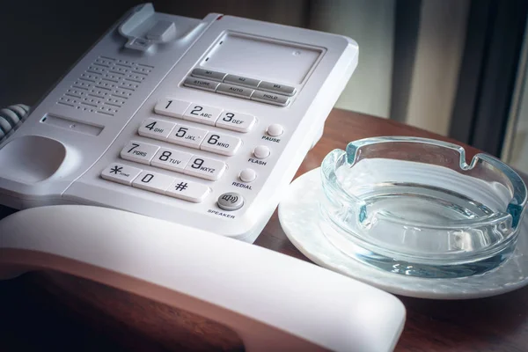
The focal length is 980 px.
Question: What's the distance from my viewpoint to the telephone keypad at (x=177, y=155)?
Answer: approximately 45.8 cm

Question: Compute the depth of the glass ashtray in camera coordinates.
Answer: approximately 46.6 cm

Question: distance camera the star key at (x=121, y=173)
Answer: approximately 45.3 cm

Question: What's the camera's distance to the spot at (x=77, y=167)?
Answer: approximately 46.2 cm

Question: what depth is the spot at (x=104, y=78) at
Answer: approximately 51.0 cm

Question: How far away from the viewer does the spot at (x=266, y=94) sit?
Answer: approximately 48.0 cm

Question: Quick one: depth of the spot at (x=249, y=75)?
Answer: approximately 49.7 cm

